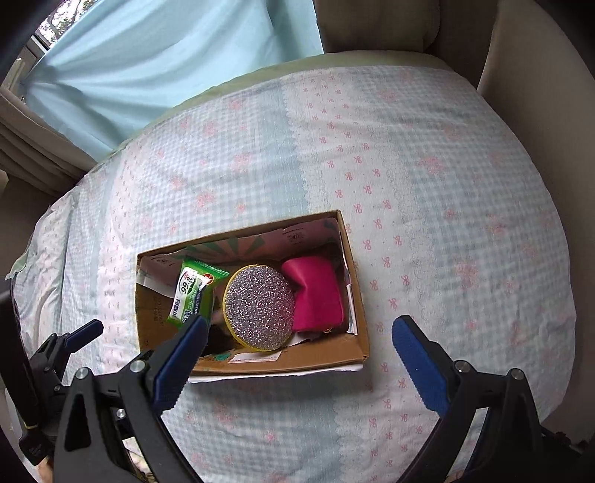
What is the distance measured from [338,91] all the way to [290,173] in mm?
250

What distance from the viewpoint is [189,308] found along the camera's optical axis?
0.275 meters

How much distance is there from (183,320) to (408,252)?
336 mm

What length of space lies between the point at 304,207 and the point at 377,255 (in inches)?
5.50

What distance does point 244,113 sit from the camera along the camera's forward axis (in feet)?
1.507

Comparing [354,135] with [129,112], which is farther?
[129,112]

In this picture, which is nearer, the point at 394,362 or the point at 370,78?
the point at 394,362

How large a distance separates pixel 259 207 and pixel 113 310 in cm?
44.5

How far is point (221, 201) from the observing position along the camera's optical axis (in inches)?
16.09

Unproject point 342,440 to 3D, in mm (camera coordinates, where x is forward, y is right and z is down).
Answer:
(256, 66, 283)

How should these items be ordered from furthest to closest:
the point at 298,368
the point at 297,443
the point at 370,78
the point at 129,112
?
the point at 129,112 > the point at 370,78 > the point at 297,443 > the point at 298,368

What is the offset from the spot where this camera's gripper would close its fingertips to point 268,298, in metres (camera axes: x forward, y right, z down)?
(0.146, -0.038, 0.017)

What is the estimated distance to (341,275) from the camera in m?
0.326

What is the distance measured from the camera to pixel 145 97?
643mm

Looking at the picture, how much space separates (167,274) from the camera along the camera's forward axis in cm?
35.3

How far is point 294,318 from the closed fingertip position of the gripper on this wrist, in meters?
0.163

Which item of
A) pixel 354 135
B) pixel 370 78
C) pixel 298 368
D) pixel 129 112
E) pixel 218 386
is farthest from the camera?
pixel 129 112

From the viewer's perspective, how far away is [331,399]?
0.927ft

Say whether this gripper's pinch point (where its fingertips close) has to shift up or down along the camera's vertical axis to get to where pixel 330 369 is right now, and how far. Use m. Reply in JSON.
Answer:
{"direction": "down", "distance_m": 0.082}

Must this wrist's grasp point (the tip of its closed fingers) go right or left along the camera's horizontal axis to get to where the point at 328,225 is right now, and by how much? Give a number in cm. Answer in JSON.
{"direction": "right", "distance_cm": 3.5}

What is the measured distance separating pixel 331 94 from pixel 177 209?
42.7 centimetres

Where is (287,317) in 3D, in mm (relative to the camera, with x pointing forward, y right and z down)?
(285, -15, 80)

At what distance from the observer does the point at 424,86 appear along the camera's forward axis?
376 millimetres

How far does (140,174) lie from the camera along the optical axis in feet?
1.658

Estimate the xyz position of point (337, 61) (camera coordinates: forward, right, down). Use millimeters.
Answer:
(454, 105, -532)

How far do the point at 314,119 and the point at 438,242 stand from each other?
1.090 ft
